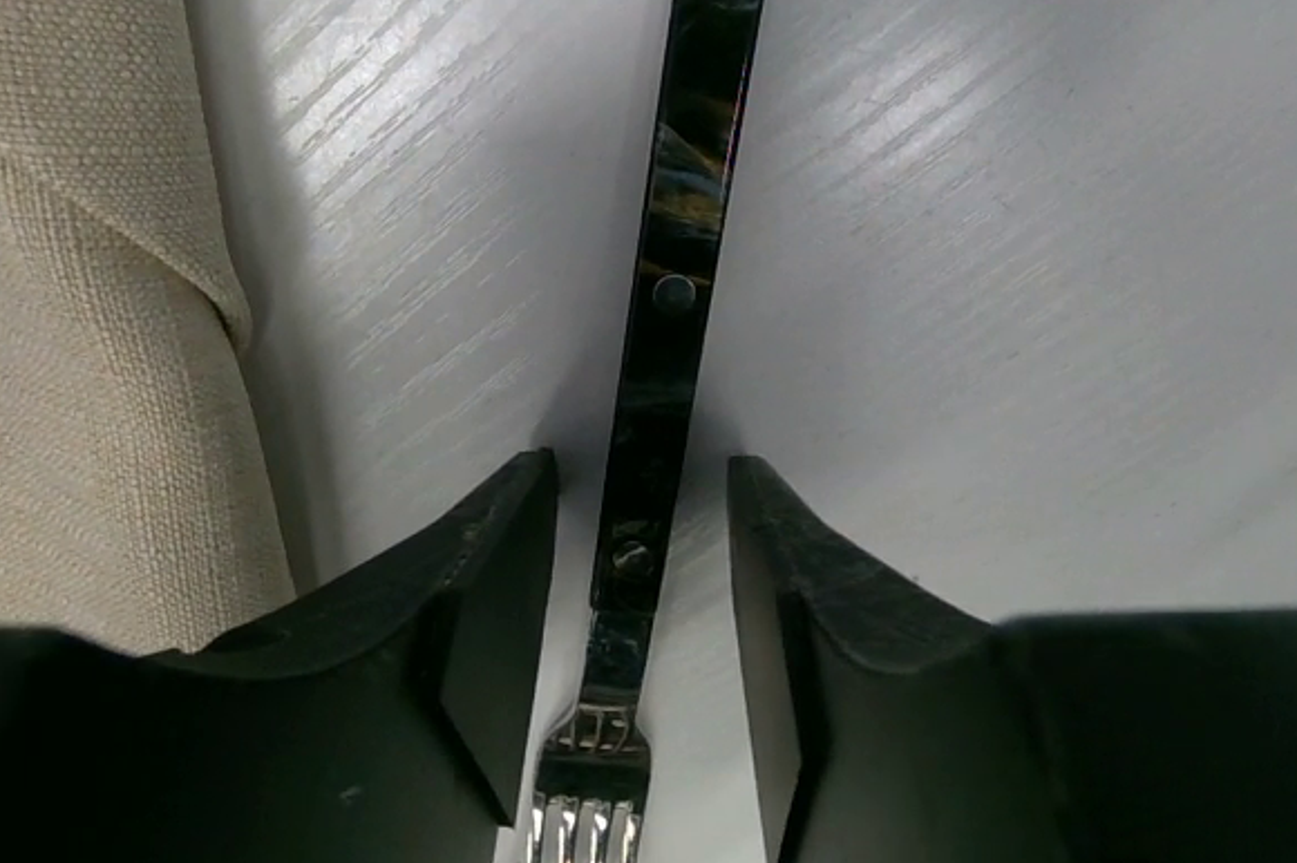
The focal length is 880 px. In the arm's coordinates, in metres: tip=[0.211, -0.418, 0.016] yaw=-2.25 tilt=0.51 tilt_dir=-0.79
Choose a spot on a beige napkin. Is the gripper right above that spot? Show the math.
Beige napkin: pixel (115, 517)
Where the gripper would land: (640, 469)
Error right in the image ≈ -0.074 m
Error up in the image ≈ 0.009 m (as if seen from straight overhead; perspective puts the point's pixel below the landing spot)
Image right, in the arm's axes = (cos(yaw), sin(yaw)) = (cos(-2.25), sin(-2.25)) = (-0.628, -0.778)
Image up, in the arm's axes = (-sin(yaw), cos(yaw)) = (0.778, -0.628)
Move = error right * image right + error up * image up = -0.074 * (-0.628, -0.778) + 0.009 * (0.778, -0.628) = (0.053, 0.052) m
Target = tip + move = (0.211, -0.418) + (0.053, 0.052) = (0.264, -0.366) m
Length of the move = sqrt(0.053^2 + 0.052^2) = 0.074 m
Lined up (within 0.02 m)? 0.074 >= 0.02, so no
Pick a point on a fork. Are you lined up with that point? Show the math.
Fork: pixel (591, 776)
Where the gripper would land: (640, 469)
Error right in the image ≈ -0.011 m
Error up in the image ≈ -0.067 m
Image right, in the arm's axes = (cos(yaw), sin(yaw)) = (cos(-2.25), sin(-2.25)) = (-0.628, -0.778)
Image up, in the arm's axes = (-sin(yaw), cos(yaw)) = (0.778, -0.628)
Move = error right * image right + error up * image up = -0.011 * (-0.628, -0.778) + (-0.067) * (0.778, -0.628) = (-0.045, 0.051) m
Target = tip + move = (0.211, -0.418) + (-0.045, 0.051) = (0.166, -0.367) m
Length of the move = sqrt((-0.045)^2 + 0.051^2) = 0.068 m
Lined up (within 0.02 m)? 0.068 >= 0.02, so no
